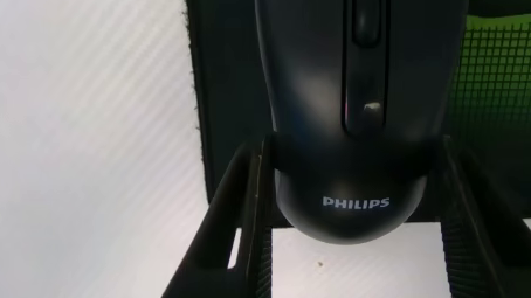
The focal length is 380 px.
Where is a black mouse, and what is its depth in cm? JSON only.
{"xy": [360, 13], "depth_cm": 9.5}
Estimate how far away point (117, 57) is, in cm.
15.4
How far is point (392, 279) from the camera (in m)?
0.209
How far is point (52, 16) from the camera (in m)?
0.147
